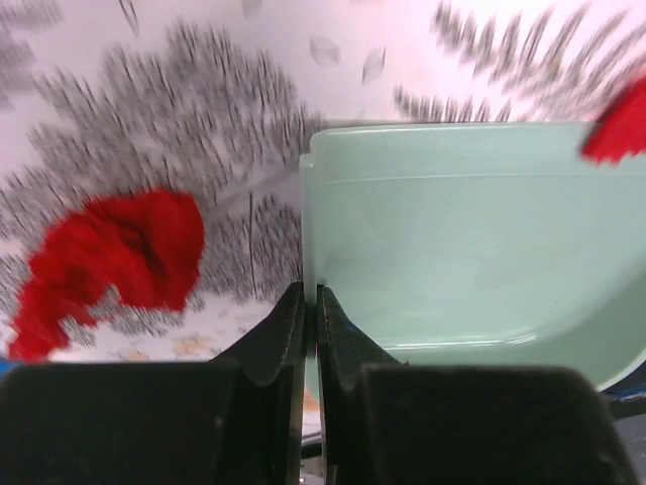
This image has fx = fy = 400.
Q: Relative to the camera, is the spot at pixel 282,362 nearer than the spot at pixel 231,221? (Y/N)
A: Y
Q: Estimate how far from the lens the spot at pixel 178,172 is.
A: 11.1 centimeters or so.
Q: Can you tell how far the spot at pixel 406,78 is from the camera?
A: 9.6 centimeters, roughly.
Q: Check: the spot at pixel 311,200 nearer than 5 centimeters to camera? (Y/N)
A: N
